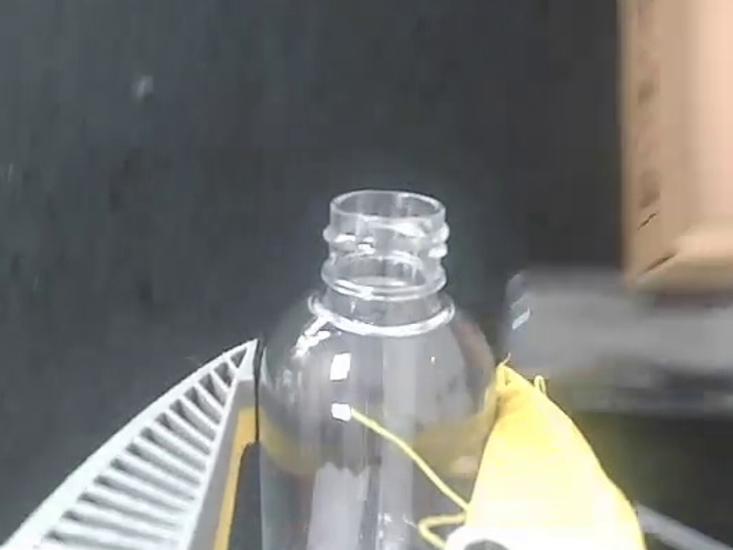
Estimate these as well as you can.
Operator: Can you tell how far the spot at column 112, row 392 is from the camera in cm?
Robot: 25.4
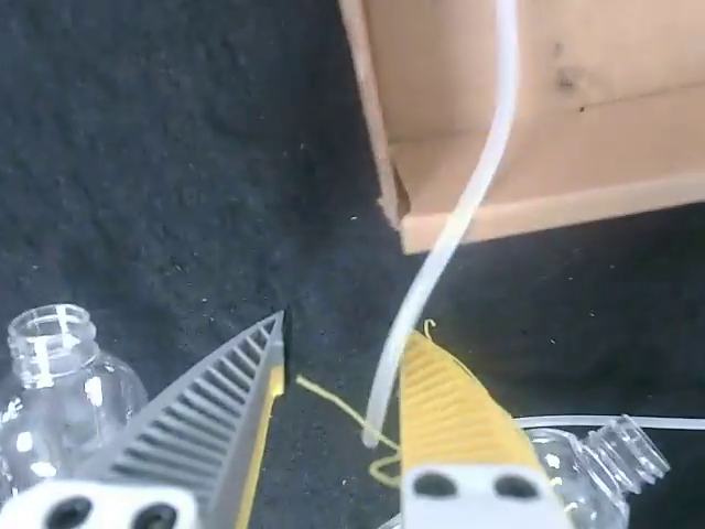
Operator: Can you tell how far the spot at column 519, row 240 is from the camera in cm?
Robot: 14.1
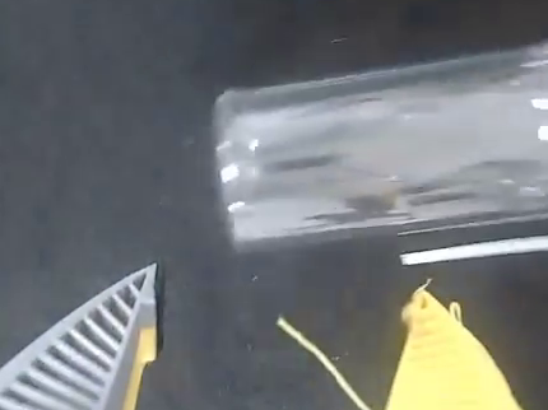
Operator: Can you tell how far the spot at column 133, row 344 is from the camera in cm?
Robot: 10.6
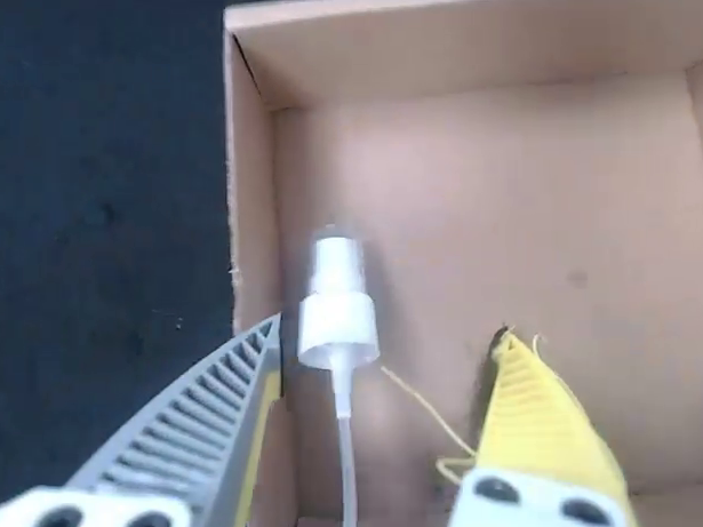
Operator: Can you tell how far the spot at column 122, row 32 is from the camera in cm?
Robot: 19.5
